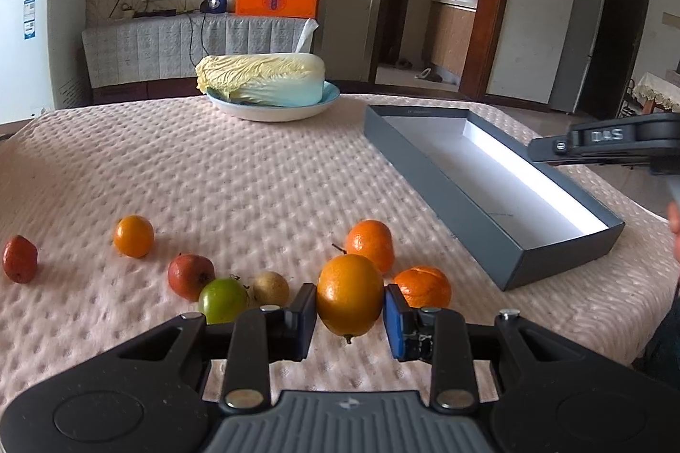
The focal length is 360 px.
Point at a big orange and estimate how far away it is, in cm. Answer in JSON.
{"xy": [350, 285], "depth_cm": 13.9}
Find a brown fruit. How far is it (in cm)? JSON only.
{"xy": [190, 272], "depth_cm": 20.0}
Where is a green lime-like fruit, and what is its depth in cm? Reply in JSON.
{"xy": [222, 298], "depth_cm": 19.1}
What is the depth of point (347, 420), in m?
0.05
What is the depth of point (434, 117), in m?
0.50
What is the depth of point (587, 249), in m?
0.28
